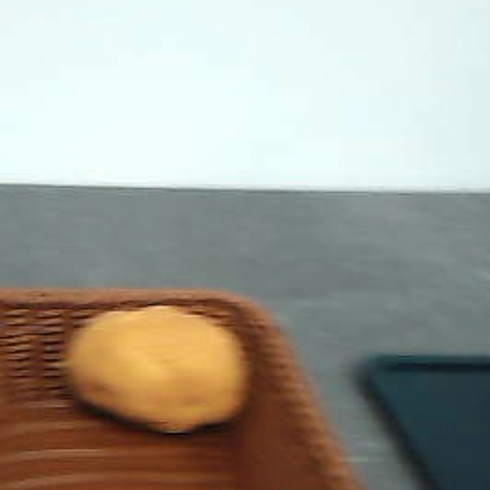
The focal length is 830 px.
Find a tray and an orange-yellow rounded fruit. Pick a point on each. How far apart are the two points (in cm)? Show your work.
Tray: at (8, 474), depth ~ 42.1 cm
Orange-yellow rounded fruit: at (159, 367), depth ~ 41.7 cm
Offset across the image ~ 9.3 cm
Depth offset = 42.1 - 41.7 = 0.4 cm
Straight-line distance = sqrt(offset across the image**2 + depth offset**2) = sqrt(9.3**2 + 0.4**2) = 9.3 cm
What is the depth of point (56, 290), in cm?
47.2
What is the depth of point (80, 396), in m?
0.441
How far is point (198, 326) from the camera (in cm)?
43.8
